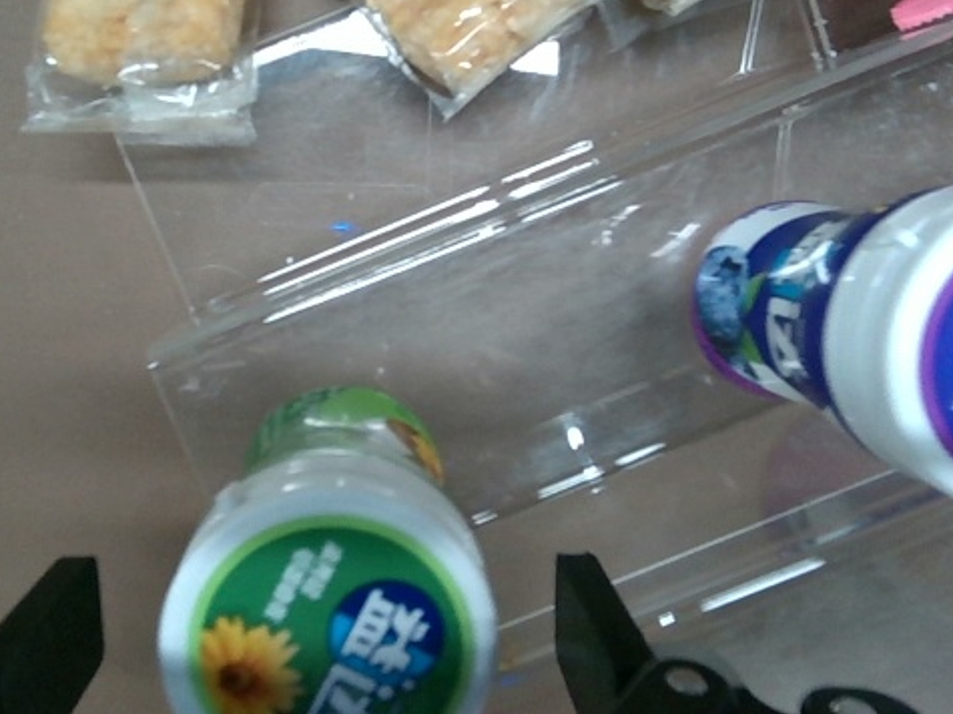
For the blue-lidded canister, what's the left/right correction for the gripper (centimetres)?
Answer: Right by 9.6 centimetres.
Fingertips to the green gum, what's the distance (centimetres)?
Answer: Roughly 3.5 centimetres.
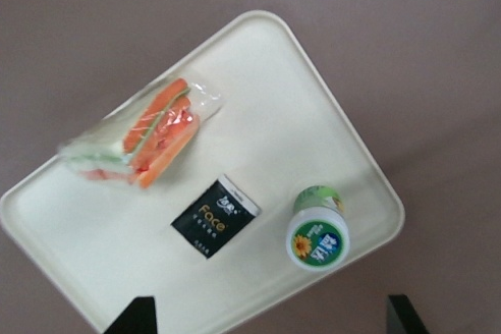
For the tray at <274, 81>, what's the left/right correction for the gripper (centimetres)?
Answer: Left by 1.6 centimetres.
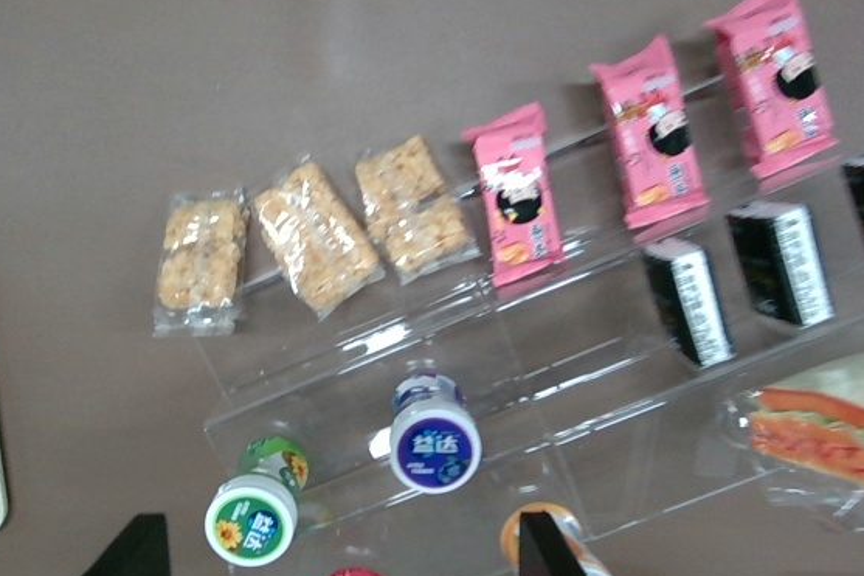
For the green gum at <256, 517>, what's the left/right correction for the gripper (centimetres)?
Answer: Left by 7.0 centimetres.
